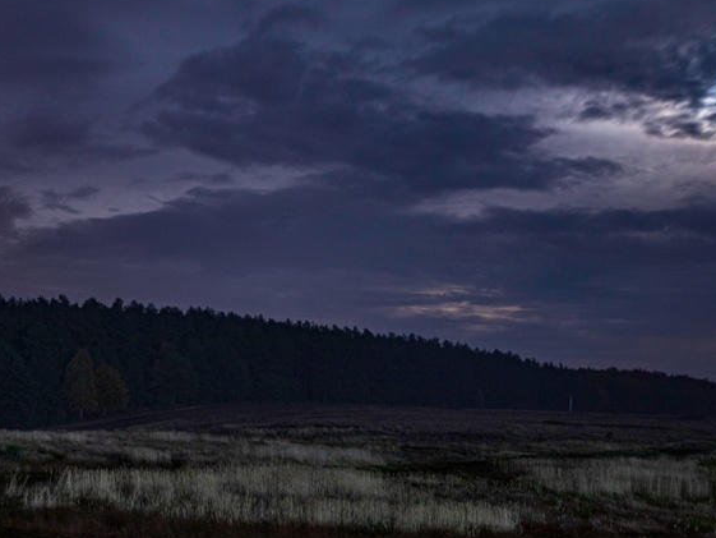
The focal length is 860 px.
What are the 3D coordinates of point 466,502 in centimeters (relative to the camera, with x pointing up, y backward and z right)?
(-681, -2540, 311)

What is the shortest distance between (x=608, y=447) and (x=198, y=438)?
93.4 feet

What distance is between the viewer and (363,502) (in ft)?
75.9

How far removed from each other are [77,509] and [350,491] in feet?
29.6

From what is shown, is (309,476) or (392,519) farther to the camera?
(309,476)

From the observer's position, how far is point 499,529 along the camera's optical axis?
20584 mm

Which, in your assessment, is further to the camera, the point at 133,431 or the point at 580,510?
the point at 133,431

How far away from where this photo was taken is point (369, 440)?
64367 millimetres

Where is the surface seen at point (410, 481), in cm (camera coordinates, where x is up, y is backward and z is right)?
(-787, -3212, 189)

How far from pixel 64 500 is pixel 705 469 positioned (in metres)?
24.5

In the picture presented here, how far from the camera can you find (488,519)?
21.4 meters

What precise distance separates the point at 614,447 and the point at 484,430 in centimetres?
1956

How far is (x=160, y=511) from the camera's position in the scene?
21.0m

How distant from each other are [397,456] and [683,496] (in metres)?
19.2

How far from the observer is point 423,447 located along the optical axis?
55832 millimetres

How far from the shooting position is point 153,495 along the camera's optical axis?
23.2 m

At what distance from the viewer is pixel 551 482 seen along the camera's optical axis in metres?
33.6

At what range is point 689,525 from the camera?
23712mm

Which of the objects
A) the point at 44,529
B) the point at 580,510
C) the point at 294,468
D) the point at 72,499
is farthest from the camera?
the point at 294,468

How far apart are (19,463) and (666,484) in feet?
82.6

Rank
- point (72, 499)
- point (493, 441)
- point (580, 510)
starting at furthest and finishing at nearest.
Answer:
point (493, 441)
point (580, 510)
point (72, 499)

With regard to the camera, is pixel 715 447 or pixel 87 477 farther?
pixel 715 447

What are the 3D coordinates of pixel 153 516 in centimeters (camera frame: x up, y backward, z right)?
(-592, -2005, -488)
